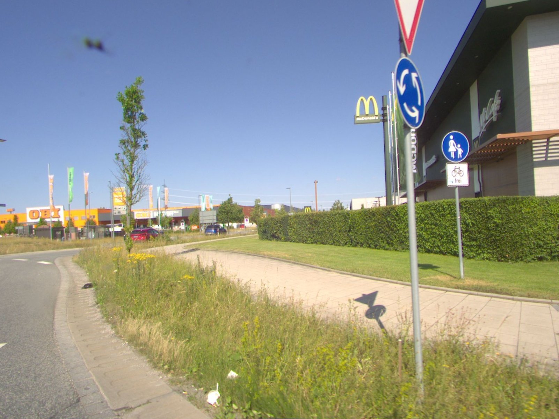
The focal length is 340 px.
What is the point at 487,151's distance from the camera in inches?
623

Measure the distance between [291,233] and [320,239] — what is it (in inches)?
114

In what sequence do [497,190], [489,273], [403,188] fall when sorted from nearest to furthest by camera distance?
[489,273] → [497,190] → [403,188]

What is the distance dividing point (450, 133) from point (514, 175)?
1138cm

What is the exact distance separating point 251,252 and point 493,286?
9118 millimetres

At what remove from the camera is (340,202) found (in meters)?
76.2

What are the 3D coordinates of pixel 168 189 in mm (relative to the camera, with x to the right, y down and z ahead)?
(-23413, -4035, 72840)

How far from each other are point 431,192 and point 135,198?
1241 inches

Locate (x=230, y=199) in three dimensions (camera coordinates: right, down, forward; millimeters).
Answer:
(-6256, -1196, 43759)

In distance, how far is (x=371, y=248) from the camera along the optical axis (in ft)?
45.3

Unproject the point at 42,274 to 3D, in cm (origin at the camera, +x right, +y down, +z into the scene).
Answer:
(-691, 184, 996)

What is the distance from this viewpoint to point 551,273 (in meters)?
7.49

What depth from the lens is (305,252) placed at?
42.6 ft

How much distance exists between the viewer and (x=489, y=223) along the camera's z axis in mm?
9367

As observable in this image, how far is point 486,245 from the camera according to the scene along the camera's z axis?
31.2ft

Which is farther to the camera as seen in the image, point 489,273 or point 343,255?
point 343,255

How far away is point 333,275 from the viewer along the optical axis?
8261 millimetres

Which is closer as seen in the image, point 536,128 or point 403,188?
point 536,128

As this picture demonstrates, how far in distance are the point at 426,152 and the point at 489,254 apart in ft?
99.9

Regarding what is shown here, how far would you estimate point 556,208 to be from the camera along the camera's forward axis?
8536mm

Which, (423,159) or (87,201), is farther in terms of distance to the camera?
(87,201)

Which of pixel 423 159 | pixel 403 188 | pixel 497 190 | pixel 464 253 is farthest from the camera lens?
pixel 423 159

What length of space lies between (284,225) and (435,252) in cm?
1050
